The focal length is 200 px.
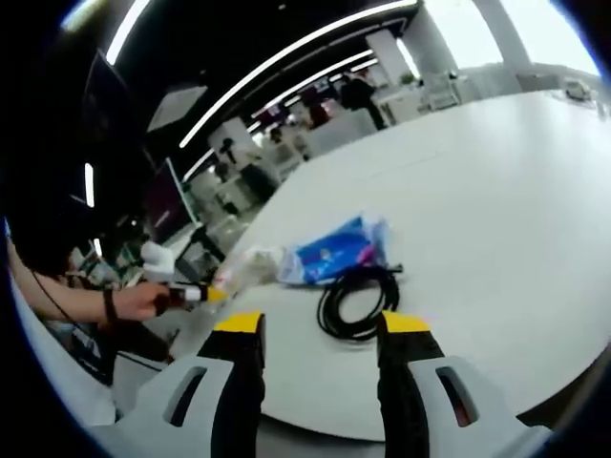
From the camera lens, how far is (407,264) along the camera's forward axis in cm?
26.6

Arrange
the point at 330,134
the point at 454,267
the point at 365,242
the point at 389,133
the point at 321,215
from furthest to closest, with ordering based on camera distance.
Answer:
the point at 330,134
the point at 389,133
the point at 321,215
the point at 365,242
the point at 454,267

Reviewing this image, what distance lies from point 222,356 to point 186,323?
0.52m

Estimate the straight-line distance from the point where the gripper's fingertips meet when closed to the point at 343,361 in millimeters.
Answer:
127

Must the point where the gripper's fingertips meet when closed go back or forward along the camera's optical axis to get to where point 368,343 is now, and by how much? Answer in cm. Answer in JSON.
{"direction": "forward", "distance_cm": 7.2}

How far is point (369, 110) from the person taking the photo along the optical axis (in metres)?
2.40

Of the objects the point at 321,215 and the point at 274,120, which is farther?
the point at 274,120

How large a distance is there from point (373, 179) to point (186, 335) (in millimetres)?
653

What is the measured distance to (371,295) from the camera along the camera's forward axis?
0.833 feet

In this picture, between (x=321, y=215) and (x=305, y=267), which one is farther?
(x=321, y=215)

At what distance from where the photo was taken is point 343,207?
1.645 ft

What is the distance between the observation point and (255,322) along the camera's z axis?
0.297 ft

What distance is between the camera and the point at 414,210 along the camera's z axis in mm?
350

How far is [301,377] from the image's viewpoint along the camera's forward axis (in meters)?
0.20

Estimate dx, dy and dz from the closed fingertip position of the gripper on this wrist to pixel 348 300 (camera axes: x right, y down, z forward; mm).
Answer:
(34, 52, 140)

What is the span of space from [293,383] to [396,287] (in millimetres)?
177

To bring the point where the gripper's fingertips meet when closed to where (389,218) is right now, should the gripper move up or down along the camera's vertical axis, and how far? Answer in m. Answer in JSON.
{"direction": "up", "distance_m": 0.064}

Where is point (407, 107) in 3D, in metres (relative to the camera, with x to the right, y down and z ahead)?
(1.413, -1.811, 2.558)

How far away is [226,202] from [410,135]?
407.5 cm

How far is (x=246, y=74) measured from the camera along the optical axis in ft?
9.89

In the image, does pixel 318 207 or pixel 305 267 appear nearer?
pixel 305 267

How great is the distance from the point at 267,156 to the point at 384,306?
3047mm

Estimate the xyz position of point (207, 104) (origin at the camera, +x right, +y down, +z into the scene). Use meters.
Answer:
(-2.286, -2.501, 3.272)

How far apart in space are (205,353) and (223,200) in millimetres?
4472

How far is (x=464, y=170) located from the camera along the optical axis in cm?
35.3

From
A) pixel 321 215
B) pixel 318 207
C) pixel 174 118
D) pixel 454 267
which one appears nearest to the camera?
pixel 454 267

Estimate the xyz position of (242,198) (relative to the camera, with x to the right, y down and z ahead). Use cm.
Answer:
(-153.3, -50.4, 396.8)
